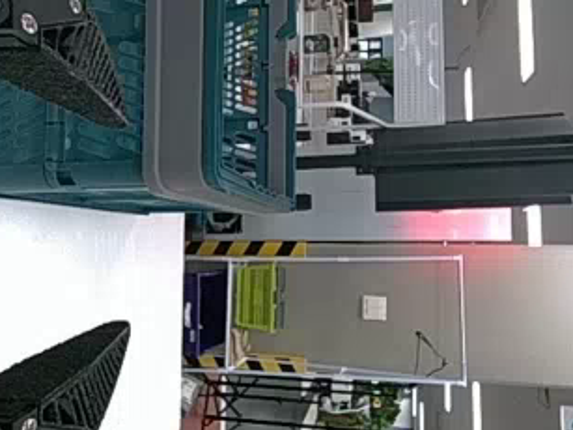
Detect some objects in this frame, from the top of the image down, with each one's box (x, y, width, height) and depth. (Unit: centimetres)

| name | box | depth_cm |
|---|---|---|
| white pegboard panel | [394, 0, 52, 125] | 168.1 |
| green plastic crate | [235, 264, 45, 69] | 197.8 |

